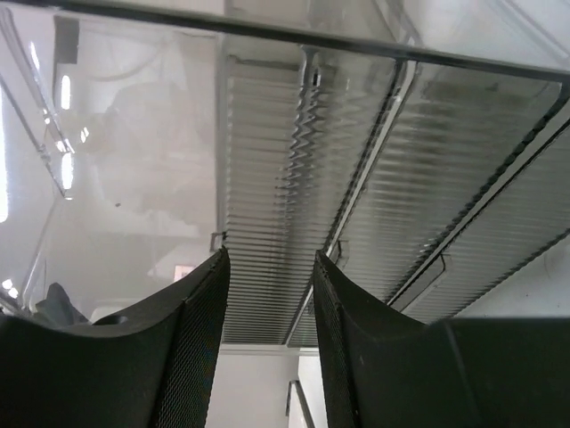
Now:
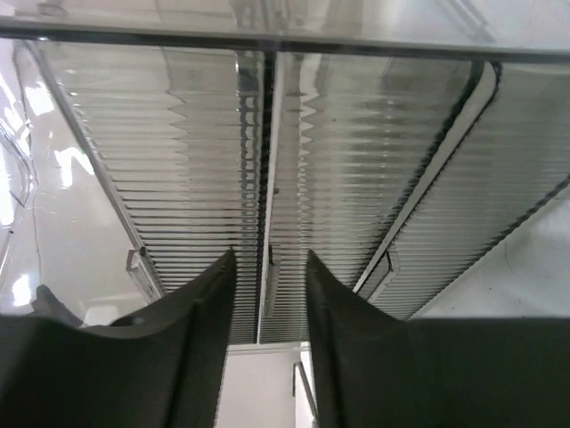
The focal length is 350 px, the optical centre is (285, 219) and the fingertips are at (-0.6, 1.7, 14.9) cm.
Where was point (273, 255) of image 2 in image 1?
[342, 251]
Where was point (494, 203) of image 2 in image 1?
[553, 214]
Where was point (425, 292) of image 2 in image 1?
[467, 297]
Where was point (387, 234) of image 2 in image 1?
[447, 237]
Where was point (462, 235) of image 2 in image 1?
[516, 242]
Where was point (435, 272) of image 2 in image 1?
[483, 276]
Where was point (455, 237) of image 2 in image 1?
[509, 243]
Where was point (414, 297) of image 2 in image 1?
[457, 300]
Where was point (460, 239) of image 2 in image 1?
[514, 246]
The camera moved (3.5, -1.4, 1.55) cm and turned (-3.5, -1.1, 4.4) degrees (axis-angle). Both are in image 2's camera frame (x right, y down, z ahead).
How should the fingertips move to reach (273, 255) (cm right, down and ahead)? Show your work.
In image 1: (342, 251)
Lens distortion: small
With the camera's turn undone = (342, 251) rotated by (3.5, 1.1, -4.4) degrees = (350, 225)
Shift in x = 350 - 273 = 77 px
Pixels from centre = 350 - 285 = 65 px
Depth = (focal length * move right - pixels from centre * move ahead) / shift = (350 * 3.5 - 65 * 1.55) / 77 = (1225 - 100.75) / 77 = 1124.25 / 77 = 14.6 cm
Right of the camera = (x - centre x) * depth / focal length = (273 - 285) * 14.6 / 350 = -0.5 cm
Down from the camera = (y - centre y) * depth / focal length = (255 - 219) * 14.6 / 350 = 1.5 cm
Offset = (right, down, depth) - fingertips = (-0.5, 1.5, 14.6) - (-0.6, 1.7, 14.9) = (0.1, -0.2, -0.3) cm
Between the fingers? yes
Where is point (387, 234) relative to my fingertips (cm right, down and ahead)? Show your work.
In image 1: (447, 237)
Lens distortion: small
With the camera's turn undone = (447, 237) rotated by (3.5, 1.1, -4.4) degrees = (455, 203)
Shift in x = 455 - 387 = 68 px
Pixels from centre = 455 - 285 = 170 px
Depth = (focal length * move right - pixels from centre * move ahead) / shift = (350 * 3.5 - 170 * 1.55) / 68 = (1225 - 263.5) / 68 = 961.5 / 68 = 14.1 cm
Right of the camera = (x - centre x) * depth / focal length = (387 - 285) * 14.1 / 350 = 4.1 cm
Down from the camera = (y - centre y) * depth / focal length = (234 - 219) * 14.1 / 350 = 0.6 cm
Offset = (right, down, depth) - fingertips = (4.1, 0.6, 14.1) - (-0.6, 1.7, 14.9) = (4.7, -1.1, -0.8) cm
Between the fingers? maybe
